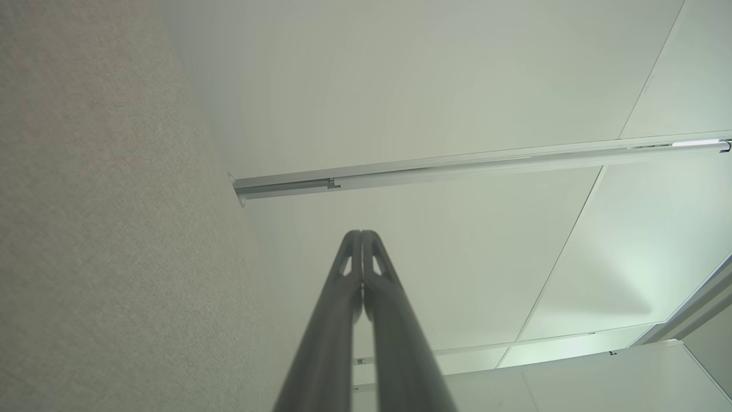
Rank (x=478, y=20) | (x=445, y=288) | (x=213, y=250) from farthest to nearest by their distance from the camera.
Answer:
(x=445, y=288)
(x=478, y=20)
(x=213, y=250)

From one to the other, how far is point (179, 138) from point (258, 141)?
0.376 m

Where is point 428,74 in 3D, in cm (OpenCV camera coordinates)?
(12.6, -24.6, 55.7)

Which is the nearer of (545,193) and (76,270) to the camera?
(76,270)

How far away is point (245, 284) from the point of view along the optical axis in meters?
0.373

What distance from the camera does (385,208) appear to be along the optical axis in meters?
0.756

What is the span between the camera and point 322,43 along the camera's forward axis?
51.2cm

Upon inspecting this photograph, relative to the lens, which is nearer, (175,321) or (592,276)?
(175,321)

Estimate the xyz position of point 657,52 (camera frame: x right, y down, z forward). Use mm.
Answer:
(596, -297, 536)

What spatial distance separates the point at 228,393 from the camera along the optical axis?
29.3 cm

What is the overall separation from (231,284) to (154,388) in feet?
0.467

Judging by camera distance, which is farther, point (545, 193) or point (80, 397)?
point (545, 193)

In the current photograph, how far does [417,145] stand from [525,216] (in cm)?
38.6

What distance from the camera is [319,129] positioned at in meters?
0.612

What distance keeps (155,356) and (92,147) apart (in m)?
0.148

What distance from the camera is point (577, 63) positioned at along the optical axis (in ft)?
1.798

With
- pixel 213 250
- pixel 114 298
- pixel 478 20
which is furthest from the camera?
pixel 478 20

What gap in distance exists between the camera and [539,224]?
80.0 cm

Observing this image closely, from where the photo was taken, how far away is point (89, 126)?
0.535ft

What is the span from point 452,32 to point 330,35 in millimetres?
221

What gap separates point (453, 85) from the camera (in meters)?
0.571

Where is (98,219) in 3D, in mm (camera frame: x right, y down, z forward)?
(-159, 12, 164)

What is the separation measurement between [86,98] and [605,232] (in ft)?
3.681
